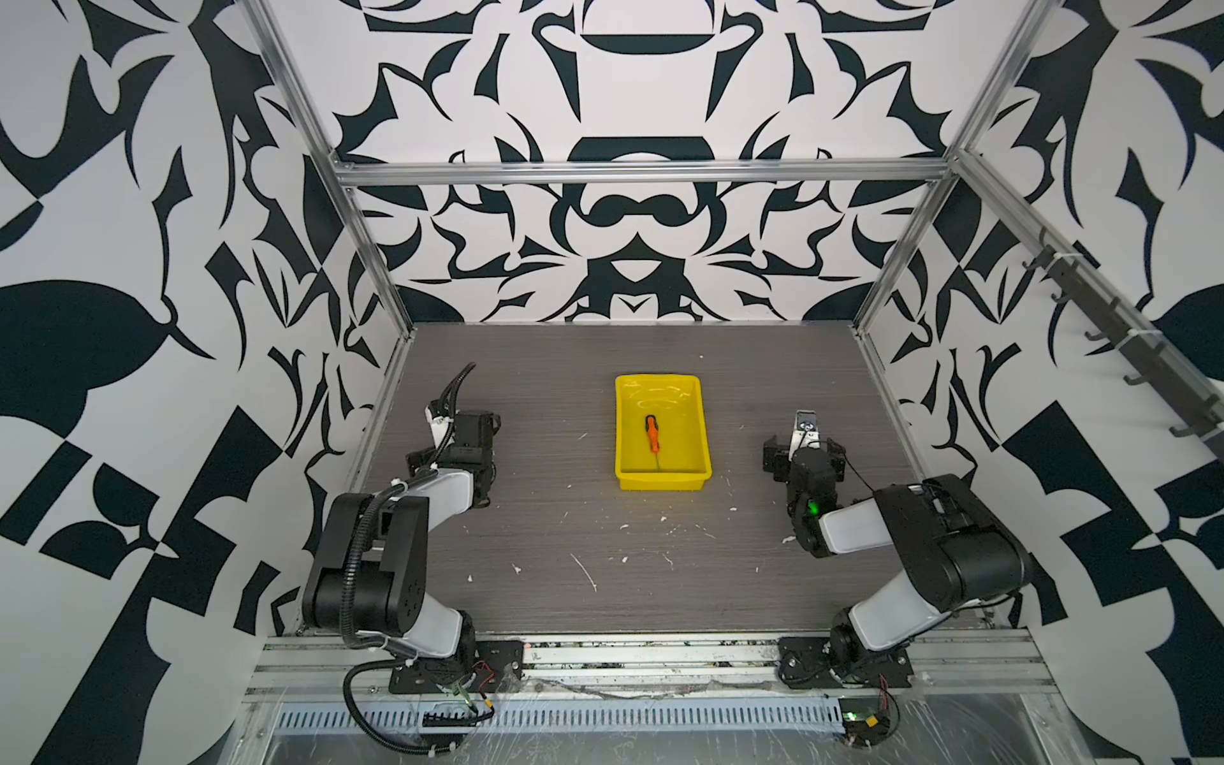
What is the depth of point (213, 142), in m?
0.70
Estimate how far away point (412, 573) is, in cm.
47.8
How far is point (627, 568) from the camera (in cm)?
85.6
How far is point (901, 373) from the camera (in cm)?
114.3
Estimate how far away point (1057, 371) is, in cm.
73.7
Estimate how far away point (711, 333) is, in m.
1.26
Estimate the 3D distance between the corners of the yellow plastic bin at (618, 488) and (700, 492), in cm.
15.9
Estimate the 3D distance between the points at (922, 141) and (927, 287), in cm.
29.4
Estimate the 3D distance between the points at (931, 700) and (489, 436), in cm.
78.4
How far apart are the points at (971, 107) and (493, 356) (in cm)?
110.3
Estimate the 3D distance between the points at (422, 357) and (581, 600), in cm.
71.4
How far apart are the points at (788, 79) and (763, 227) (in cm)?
30.3
